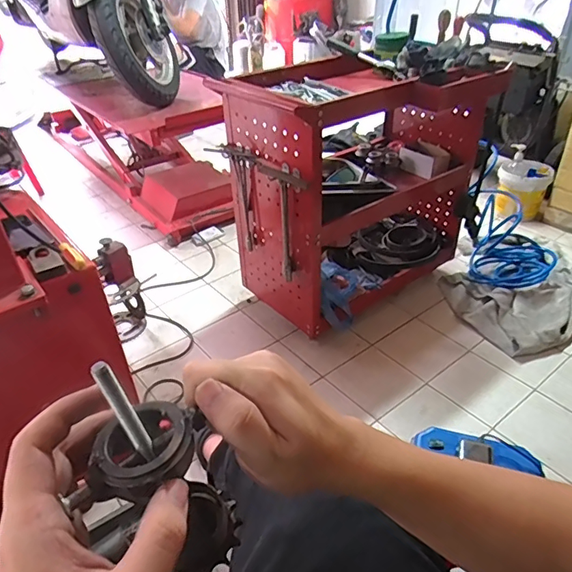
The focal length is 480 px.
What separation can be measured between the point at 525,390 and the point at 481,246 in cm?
71.3

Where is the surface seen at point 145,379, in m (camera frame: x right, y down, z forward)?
(-0.415, 0.274, 1.403)

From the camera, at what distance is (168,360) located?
1.473 metres

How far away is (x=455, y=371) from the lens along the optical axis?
1.394m

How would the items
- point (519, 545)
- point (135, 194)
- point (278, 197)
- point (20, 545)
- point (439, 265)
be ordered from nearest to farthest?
1. point (20, 545)
2. point (519, 545)
3. point (278, 197)
4. point (439, 265)
5. point (135, 194)

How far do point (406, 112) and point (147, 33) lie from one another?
104.0 centimetres

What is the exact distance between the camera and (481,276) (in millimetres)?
1773

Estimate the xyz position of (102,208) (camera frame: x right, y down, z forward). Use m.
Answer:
(-0.922, -0.389, 2.415)

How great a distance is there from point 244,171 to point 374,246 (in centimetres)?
62.8

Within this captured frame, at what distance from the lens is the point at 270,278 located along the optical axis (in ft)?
4.905

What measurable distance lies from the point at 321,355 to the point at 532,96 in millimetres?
1616

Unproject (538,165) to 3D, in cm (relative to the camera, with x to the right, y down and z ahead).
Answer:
(113.4, -54.0, 218.3)

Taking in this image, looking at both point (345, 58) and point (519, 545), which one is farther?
point (345, 58)

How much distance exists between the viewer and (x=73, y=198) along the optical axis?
2.612m

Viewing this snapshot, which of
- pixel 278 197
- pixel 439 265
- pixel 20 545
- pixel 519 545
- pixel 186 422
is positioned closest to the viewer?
pixel 20 545

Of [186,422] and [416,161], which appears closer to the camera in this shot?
[186,422]

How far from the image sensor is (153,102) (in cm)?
190.3

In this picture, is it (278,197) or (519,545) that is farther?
(278,197)

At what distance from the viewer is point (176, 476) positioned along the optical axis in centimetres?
22.5

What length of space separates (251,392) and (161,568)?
3.50 inches

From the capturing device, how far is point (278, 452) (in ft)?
0.811

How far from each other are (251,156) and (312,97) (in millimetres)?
216

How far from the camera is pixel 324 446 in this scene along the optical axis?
0.271m
